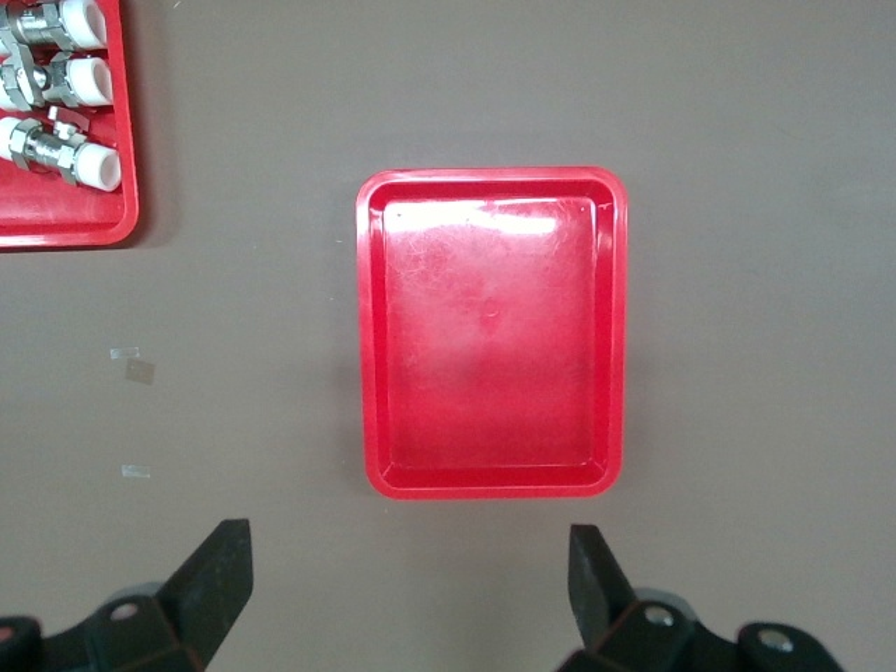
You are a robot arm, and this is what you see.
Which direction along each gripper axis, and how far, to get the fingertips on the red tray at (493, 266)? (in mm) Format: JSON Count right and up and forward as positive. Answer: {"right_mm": 58, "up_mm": 87, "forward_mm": 408}
